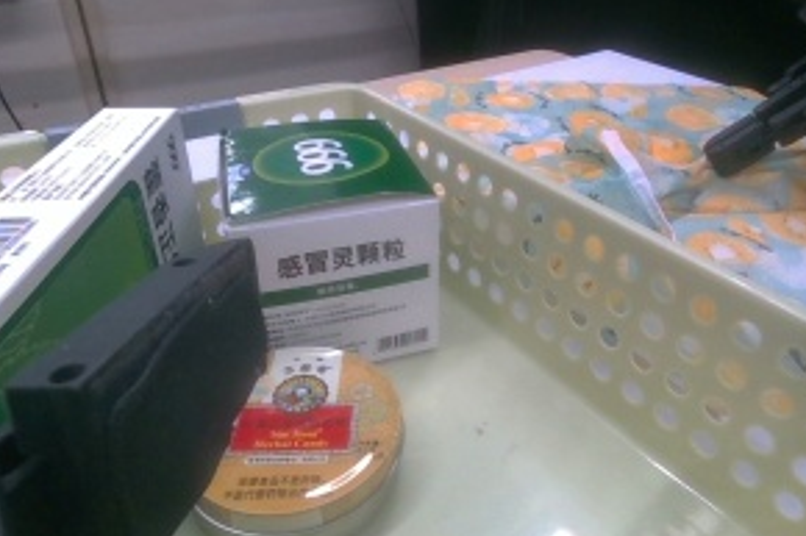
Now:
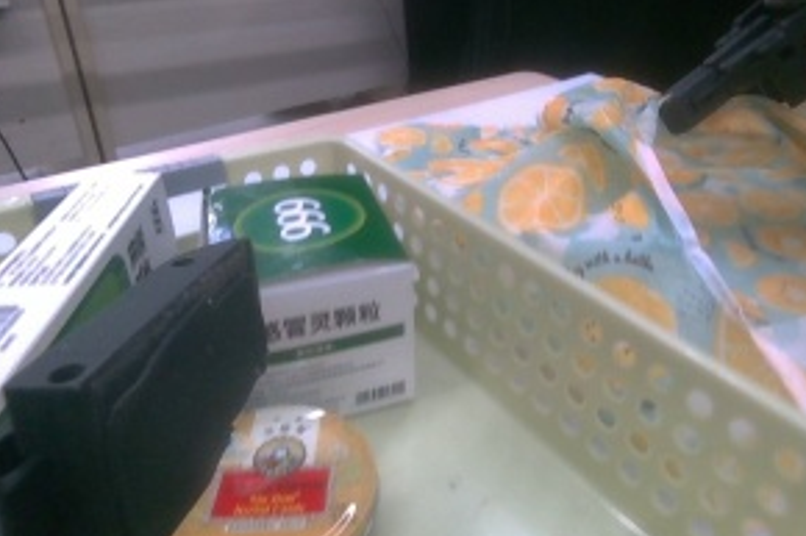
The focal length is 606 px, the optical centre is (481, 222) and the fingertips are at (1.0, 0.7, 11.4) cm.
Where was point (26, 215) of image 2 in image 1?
[39, 147]
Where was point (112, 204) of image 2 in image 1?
[128, 132]
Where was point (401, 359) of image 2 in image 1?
[425, 304]
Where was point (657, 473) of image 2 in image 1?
[695, 417]
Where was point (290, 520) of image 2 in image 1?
[312, 455]
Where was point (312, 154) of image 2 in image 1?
[331, 103]
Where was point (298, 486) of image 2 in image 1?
[320, 422]
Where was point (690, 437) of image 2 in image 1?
[735, 374]
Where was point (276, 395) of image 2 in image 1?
[296, 335]
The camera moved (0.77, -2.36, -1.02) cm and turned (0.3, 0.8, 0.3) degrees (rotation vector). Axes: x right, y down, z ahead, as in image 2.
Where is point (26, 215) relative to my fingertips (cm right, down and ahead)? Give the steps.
Match in image 1: (39, 147)
Lens distortion: small
With the camera's turn undone = (39, 147) rotated by (-0.3, -0.8, -0.3) degrees = (26, 152)
Shift in y = 152 - 215 = -63 px
Pixels from centre = 152 - 222 = -70 px
Depth = (focal length · move down - pixels from centre · move ahead) / shift = (606 · (-2.36) - (-70) · (-1.02)) / (-63) = (-1430.16 - 71.4) / (-63) = -1501.56 / (-63) = 23.8 cm
Right of the camera ≈ -18.1 cm
Down from the camera ≈ -0.3 cm
Offset = (right, down, depth) - fingertips = (-18.1, -0.3, 23.8) - (1.0, 0.7, 11.4) = (-19.1, -1.0, 12.4) cm
Between the fingers? no
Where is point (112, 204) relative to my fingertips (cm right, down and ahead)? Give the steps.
Match in image 1: (128, 132)
Lens distortion: small
With the camera's turn undone = (128, 132) rotated by (-0.3, -0.8, -0.3) degrees = (116, 136)
Shift in y = 136 - 204 = -68 px
Pixels from centre = 136 - 222 = -86 px
Depth = (focal length · move down - pixels from centre · move ahead) / shift = (606 · (-2.36) - (-86) · (-1.02)) / (-68) = (-1430.16 - 87.72) / (-68) = -1517.88 / (-68) = 22.3 cm
Right of the camera ≈ -13.7 cm
Down from the camera ≈ -0.7 cm
Offset = (right, down, depth) - fingertips = (-13.7, -0.7, 22.3) - (1.0, 0.7, 11.4) = (-14.7, -1.4, 10.9) cm
Between the fingers? no
